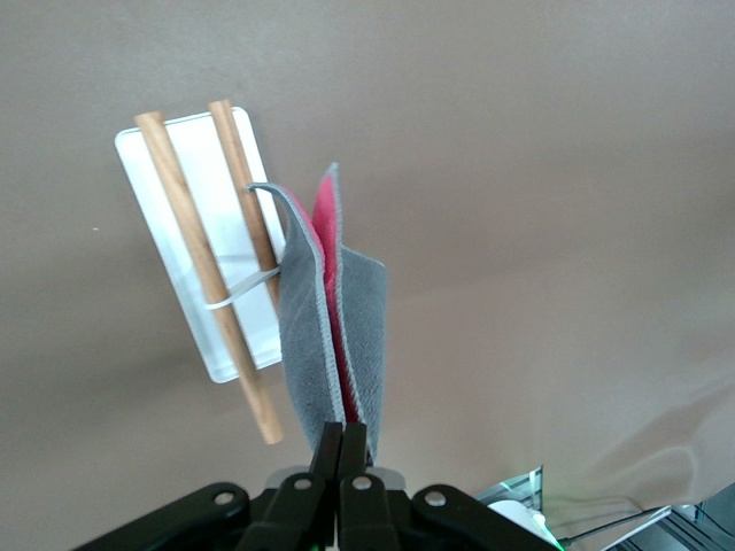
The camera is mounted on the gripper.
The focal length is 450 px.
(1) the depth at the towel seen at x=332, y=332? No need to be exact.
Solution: Approx. 19cm
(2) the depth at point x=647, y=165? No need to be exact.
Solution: Approx. 57cm
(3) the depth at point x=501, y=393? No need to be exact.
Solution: Approx. 59cm
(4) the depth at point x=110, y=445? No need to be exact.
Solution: Approx. 42cm
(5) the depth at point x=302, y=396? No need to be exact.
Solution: Approx. 19cm
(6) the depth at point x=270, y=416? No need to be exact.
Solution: Approx. 32cm
